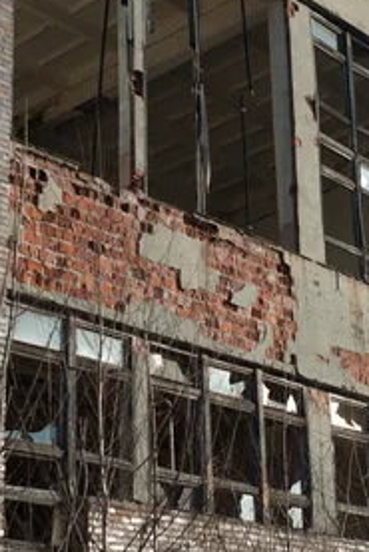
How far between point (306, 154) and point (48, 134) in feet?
22.6

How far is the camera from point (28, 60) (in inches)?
850

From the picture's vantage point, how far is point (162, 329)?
1453 centimetres

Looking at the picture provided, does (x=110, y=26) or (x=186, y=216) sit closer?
(x=186, y=216)

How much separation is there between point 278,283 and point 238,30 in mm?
5567

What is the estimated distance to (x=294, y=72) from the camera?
17.5 metres

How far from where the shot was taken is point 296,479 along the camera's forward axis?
15710 mm

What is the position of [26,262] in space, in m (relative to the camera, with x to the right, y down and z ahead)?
(-1.45, -0.13, 13.50)

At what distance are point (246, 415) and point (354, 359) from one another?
208 centimetres

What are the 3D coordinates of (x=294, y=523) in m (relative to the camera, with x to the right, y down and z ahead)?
(1.16, 2.62, 15.34)

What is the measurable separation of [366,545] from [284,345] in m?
2.37

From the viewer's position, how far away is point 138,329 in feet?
46.7

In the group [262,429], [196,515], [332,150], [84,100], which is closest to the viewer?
[196,515]

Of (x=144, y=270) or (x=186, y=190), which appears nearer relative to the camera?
(x=144, y=270)

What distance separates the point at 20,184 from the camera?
13.7 meters

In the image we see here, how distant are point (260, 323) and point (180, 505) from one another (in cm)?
248

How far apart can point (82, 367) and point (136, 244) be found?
1.92 metres

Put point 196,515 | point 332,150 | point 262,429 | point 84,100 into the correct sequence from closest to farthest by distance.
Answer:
point 196,515
point 262,429
point 332,150
point 84,100

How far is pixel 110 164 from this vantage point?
22507 mm

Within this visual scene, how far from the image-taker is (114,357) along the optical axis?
46.0ft

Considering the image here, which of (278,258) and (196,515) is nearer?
(196,515)

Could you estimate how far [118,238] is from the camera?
14.5m

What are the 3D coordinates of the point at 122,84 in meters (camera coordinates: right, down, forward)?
(-0.65, -2.02, 15.46)
